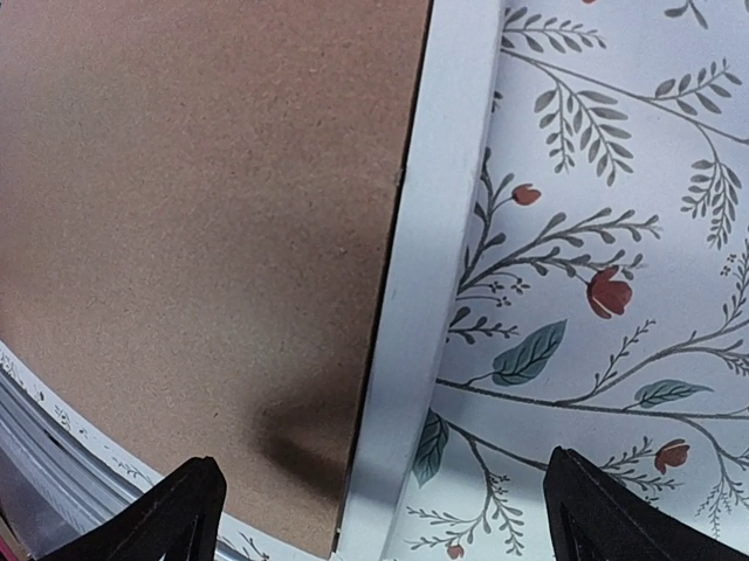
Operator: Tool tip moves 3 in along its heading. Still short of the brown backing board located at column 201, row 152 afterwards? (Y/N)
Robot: N
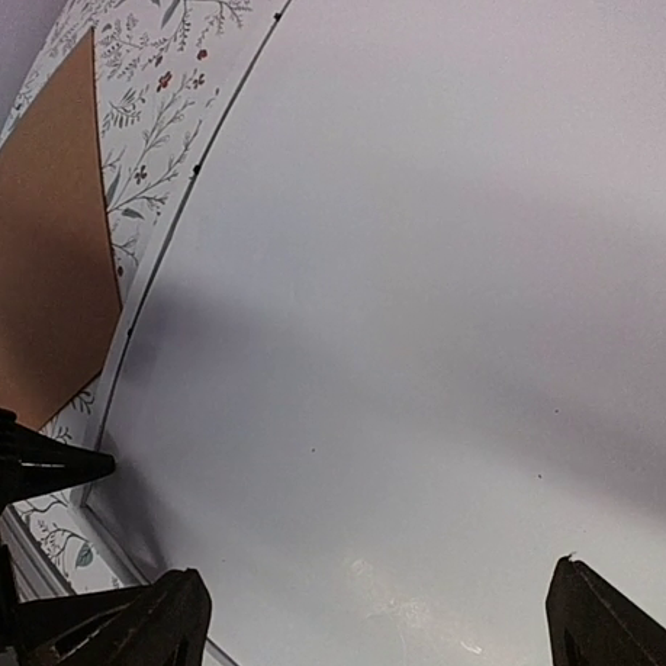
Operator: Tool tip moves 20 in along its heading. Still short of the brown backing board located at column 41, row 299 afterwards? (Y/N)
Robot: N
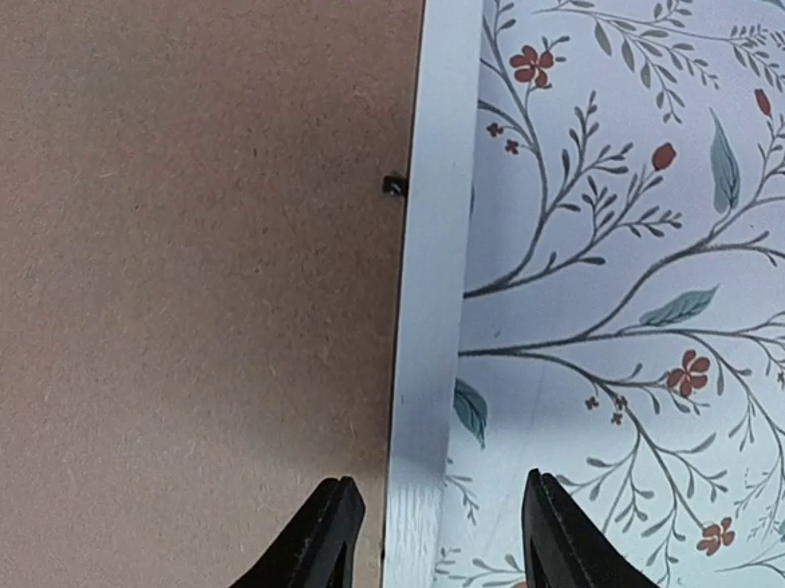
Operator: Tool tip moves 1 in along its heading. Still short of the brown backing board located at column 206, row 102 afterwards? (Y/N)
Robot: Y
